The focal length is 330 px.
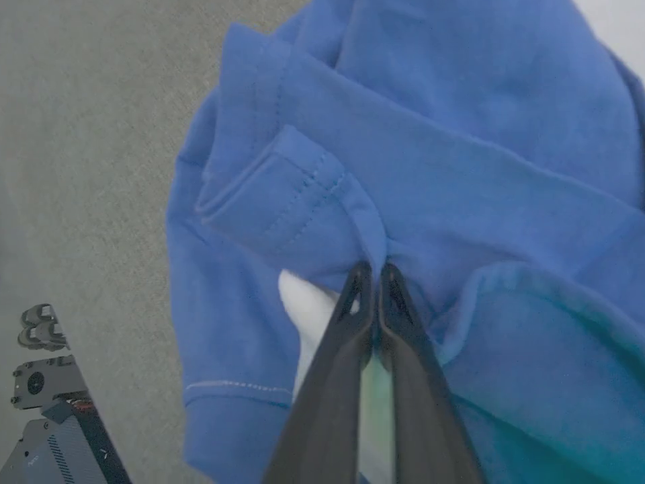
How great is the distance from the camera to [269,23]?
0.502 feet

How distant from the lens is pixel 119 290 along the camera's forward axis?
0.169m

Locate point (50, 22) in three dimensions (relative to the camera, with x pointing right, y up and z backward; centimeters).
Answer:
(-16.2, 13.1, -20.7)

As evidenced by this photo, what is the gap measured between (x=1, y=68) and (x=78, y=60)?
6.9cm

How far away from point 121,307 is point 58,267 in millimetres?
44

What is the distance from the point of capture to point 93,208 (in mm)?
176

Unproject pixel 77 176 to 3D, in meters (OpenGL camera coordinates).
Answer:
(-0.123, 0.033, -0.180)

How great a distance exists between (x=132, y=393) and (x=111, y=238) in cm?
7.4

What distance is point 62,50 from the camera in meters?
0.198

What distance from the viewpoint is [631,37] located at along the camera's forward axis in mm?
101

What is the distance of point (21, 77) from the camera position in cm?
20.5

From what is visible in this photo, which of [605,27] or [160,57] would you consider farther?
[160,57]

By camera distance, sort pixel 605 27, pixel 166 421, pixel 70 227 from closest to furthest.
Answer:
pixel 605 27
pixel 166 421
pixel 70 227

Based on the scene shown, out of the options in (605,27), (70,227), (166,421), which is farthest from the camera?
(70,227)

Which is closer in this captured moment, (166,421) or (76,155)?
(166,421)

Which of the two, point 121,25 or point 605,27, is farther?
point 121,25

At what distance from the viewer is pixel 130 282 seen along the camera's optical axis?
16.7 centimetres

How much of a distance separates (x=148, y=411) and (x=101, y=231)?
8.9 centimetres

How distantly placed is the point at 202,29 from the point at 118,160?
0.075 meters

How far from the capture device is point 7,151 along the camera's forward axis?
0.200 metres

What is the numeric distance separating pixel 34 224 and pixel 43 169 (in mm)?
29

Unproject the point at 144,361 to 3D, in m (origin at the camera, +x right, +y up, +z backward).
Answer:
(-0.082, -0.056, -0.163)

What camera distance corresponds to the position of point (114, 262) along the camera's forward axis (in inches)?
6.72
